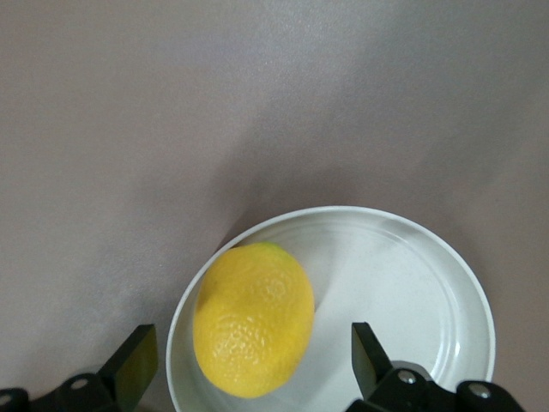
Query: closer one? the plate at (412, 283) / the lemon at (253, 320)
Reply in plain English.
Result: From the camera's viewpoint, the closer of the plate at (412, 283) and the lemon at (253, 320) is the lemon.
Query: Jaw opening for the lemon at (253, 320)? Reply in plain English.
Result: A gripper closing on the lemon at (253, 320) needs an opening of about 0.064m.
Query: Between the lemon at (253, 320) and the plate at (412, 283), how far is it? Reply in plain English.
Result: The distance of the plate at (412, 283) from the lemon at (253, 320) is about 0.113m.
